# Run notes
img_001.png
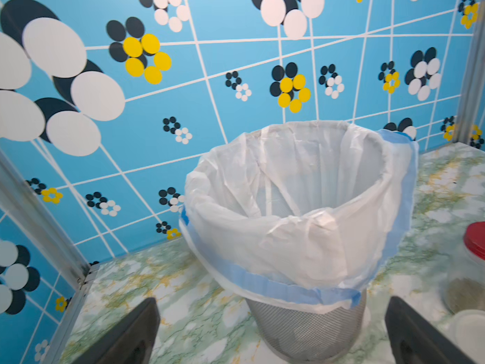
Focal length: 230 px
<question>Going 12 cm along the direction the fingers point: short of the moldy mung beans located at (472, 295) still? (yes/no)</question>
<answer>Yes.</answer>
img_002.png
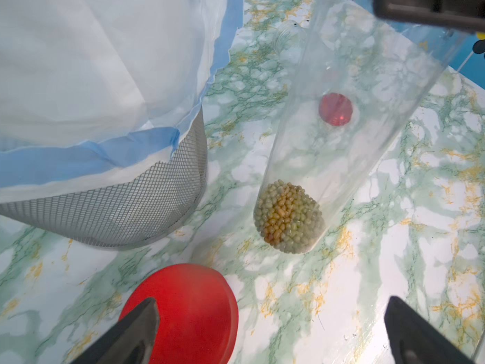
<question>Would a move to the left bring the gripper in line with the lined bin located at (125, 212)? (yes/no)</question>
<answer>Yes.</answer>
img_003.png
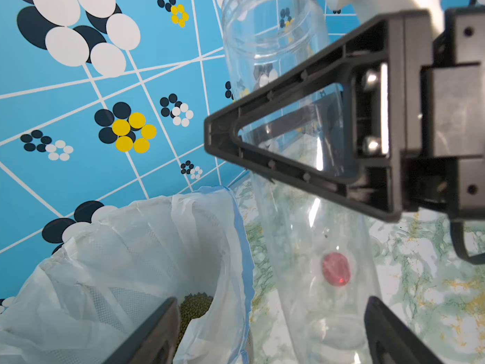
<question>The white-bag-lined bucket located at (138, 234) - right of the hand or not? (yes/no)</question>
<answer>No.</answer>
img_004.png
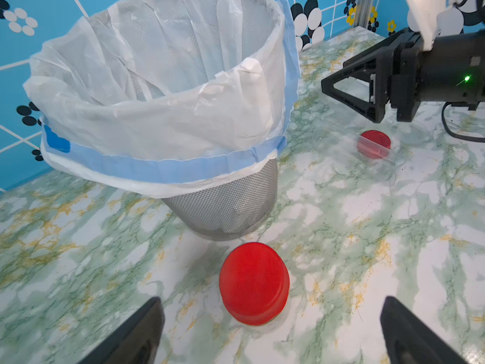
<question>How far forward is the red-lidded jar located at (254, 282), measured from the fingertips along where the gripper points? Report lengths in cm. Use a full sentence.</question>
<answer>Moving straight along its axis, the tool tip reaches the level of the red-lidded jar located at (254, 282) after 9.8 cm.</answer>
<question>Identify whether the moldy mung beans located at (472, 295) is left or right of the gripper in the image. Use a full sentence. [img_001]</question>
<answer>To center on the moldy mung beans located at (472, 295), the arm must translate right.</answer>
